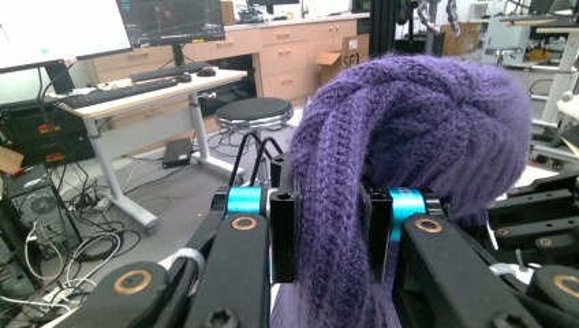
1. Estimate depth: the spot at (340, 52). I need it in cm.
around 284.6 cm
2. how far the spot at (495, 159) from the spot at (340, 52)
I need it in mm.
around 2977 mm
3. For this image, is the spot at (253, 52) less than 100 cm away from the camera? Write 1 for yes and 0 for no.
0
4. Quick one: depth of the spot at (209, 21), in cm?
around 167.7 cm
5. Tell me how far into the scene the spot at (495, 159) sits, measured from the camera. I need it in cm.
around 9.8 cm
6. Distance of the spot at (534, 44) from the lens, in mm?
around 3819 mm
